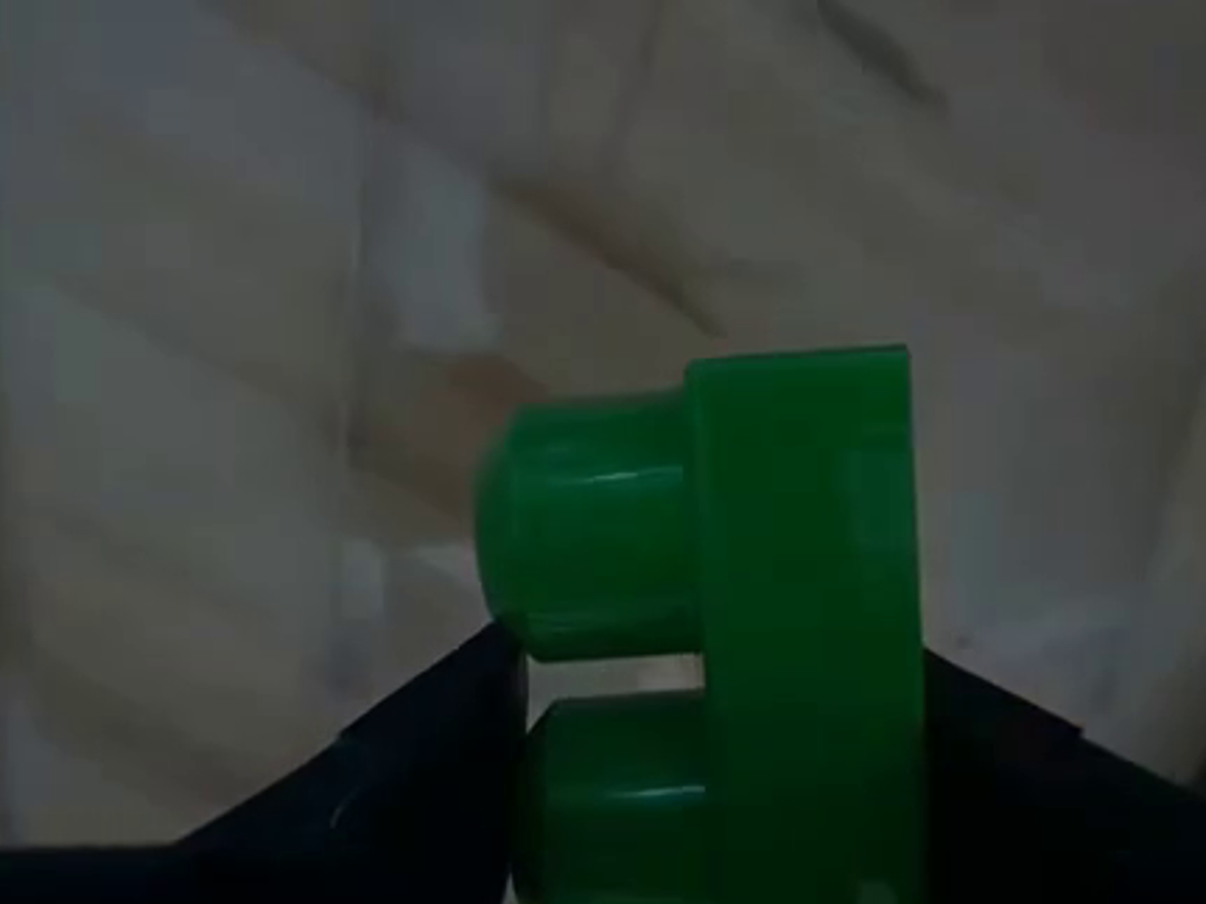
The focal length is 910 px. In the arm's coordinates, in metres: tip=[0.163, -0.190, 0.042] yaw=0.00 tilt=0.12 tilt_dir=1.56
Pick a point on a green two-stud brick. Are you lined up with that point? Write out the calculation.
Green two-stud brick: at (801, 659)
Spot straight below the gripper: (690, 665)
Gap right in the image ≈ 0.007 m
Gap up in the image ≈ 0.012 m
Image right, in the arm's axes = (cos(yaw), sin(yaw)) = (cos(0.00), sin(0.00)) = (1.000, 0.000)
Image up, in the arm's axes = (-sin(yaw), cos(yaw)) = (0.000, 1.000)
Move = gap right × image right + gap up × image up = 0.007 × (1.000, 0.000) + 0.012 × (0.000, 1.000) = (0.007, 0.012) m
Target = tip + move = (0.163, -0.190) + (0.007, 0.012) = (0.170, -0.178) m
Distance to move = √(0.007² + 0.012²) = 0.014 m
Lined up (within 0.02 m)? 0.014 < 0.02, so yes
